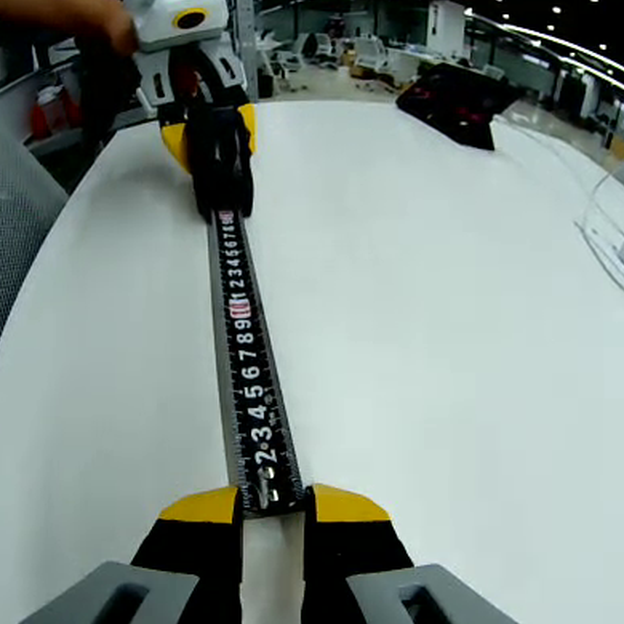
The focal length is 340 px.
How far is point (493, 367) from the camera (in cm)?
16.1
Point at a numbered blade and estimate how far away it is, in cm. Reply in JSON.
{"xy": [261, 455], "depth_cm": 12.4}
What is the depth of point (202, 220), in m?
0.254
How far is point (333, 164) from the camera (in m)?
0.310
